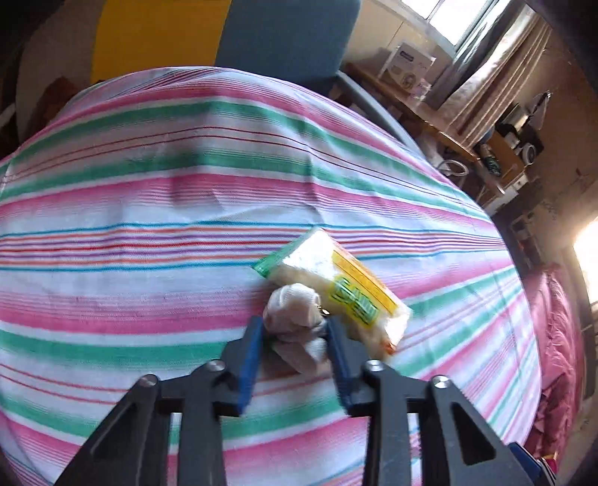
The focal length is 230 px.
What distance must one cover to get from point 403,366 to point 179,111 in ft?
0.875

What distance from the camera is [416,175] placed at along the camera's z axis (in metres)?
0.291

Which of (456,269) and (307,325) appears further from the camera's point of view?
(456,269)

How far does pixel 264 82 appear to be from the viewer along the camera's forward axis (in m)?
0.168

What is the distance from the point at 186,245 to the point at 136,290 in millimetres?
43

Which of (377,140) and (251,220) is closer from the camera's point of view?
(251,220)

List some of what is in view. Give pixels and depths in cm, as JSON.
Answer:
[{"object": "green-and-yellow snack packet", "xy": [348, 288], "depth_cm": 13.1}, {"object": "striped tablecloth", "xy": [150, 239], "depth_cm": 12.6}]

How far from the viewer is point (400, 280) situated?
187 mm

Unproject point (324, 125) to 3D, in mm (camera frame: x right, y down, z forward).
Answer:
(31, -138, 205)

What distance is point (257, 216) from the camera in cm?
16.3

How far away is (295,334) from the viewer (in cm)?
11.3

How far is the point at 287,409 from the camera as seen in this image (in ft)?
0.368

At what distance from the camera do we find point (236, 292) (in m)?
0.134

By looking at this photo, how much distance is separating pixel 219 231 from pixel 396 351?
156 mm

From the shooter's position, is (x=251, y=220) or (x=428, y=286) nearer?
(x=251, y=220)

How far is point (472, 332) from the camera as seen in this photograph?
197 mm

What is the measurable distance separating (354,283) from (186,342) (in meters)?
0.103

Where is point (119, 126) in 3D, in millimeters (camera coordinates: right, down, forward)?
(-143, -111, 122)
